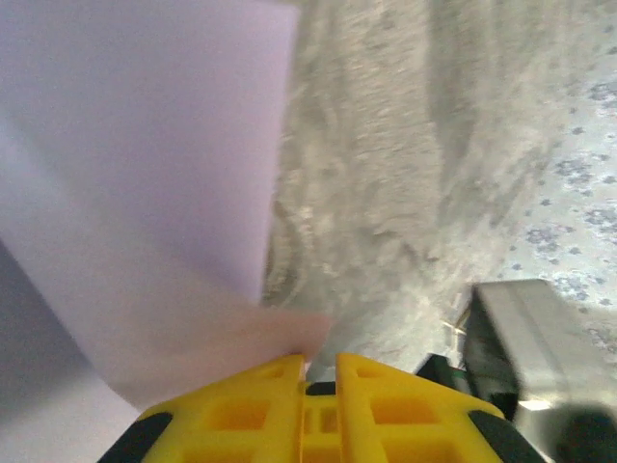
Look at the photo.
checking depth order, the spot at [535, 445] or the spot at [13, 247] nearer the camera? Use a full sentence.
The spot at [535, 445] and the spot at [13, 247] differ in depth, and the closer of them is the spot at [13, 247].
Can you see whether the spot at [24, 194] or the spot at [269, 162] is farther from the camera? Use a full sentence.
In this photo, of the spot at [24, 194] and the spot at [269, 162], the more distant one is the spot at [269, 162].
I'm checking: the spot at [31, 213] further than 100 millimetres from the camera?
Nope.
Pick the nearer of the spot at [128, 437] and the spot at [244, 50]. Use a full sentence.
Of the spot at [128, 437] and the spot at [244, 50], the lower depth value goes to the spot at [128, 437].
Q: distance between the spot at [535, 445] and the spot at [269, 162]? Use a full sentence.
The 3D distance between the spot at [535, 445] and the spot at [269, 162] comes to 102 millimetres.
